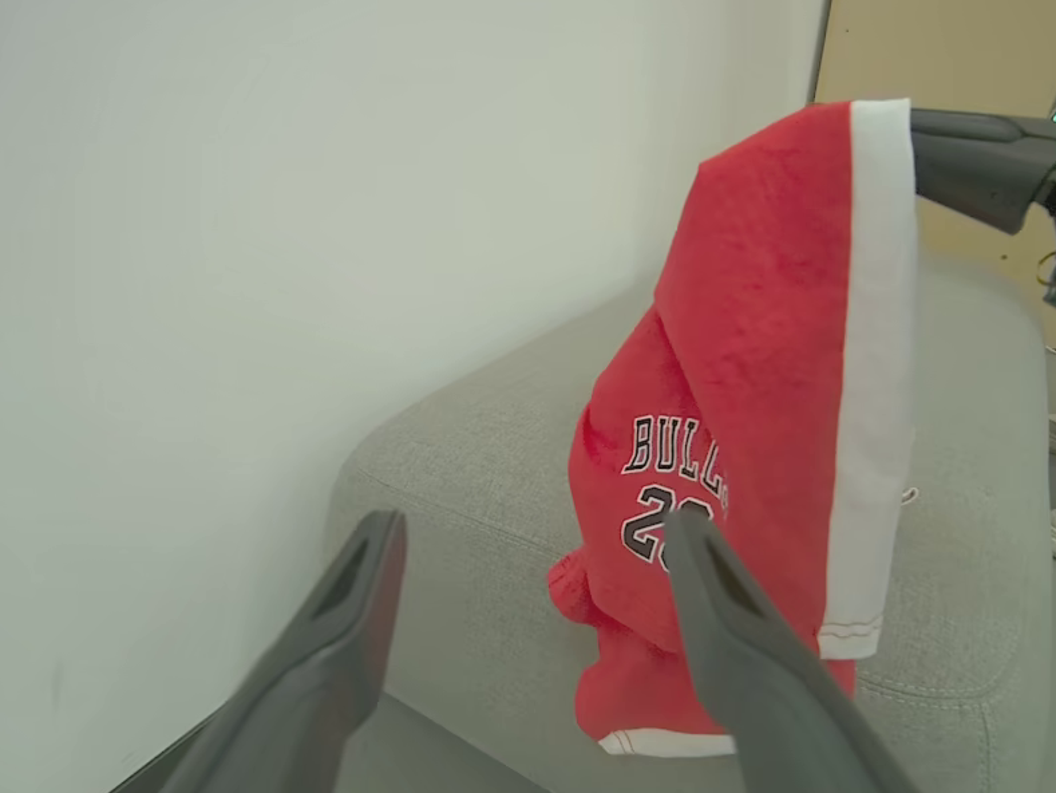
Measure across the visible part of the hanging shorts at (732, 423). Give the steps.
Physical size ≈ 12.5 cm
Endpoints: (589, 399), (909, 453)
Apparent size = √((909 − 589)² + (453 − 399)²) = 325 px
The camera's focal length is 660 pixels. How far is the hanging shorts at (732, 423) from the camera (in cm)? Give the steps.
Distance from the camera = focal length × physical size ÷ apparent size = 660 × 12.5 ÷ 325 = 25.4 cm
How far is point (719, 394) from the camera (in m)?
0.24
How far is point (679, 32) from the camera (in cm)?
98.1
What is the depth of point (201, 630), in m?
0.61
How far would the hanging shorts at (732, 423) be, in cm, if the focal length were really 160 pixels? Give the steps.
Distance from the camera = focal length × physical size ÷ apparent size = 160 × 12.5 ÷ 325 = 6.2 cm
